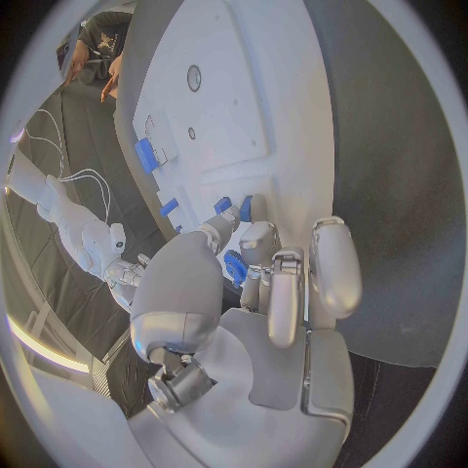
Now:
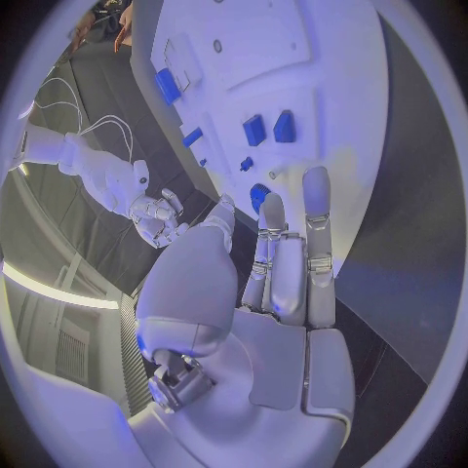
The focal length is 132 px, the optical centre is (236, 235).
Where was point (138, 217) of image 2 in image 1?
[114, 282]
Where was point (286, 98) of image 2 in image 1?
[249, 186]
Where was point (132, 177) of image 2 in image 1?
[108, 240]
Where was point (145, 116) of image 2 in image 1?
[123, 174]
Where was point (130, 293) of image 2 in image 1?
[101, 358]
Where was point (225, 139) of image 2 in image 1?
[198, 213]
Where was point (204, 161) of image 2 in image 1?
[179, 227]
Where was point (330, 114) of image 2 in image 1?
[285, 195]
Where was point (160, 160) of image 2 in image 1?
[135, 220]
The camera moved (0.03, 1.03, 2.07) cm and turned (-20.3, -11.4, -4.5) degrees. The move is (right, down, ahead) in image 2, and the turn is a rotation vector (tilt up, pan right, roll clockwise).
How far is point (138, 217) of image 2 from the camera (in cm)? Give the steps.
Match in image 1: (114, 282)
Lens distortion: too large to triangulate
Depth ≈ 25.6 cm
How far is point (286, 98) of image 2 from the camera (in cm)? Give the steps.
Match in image 1: (249, 186)
Lens distortion: too large to triangulate
Depth ≈ 8.1 cm
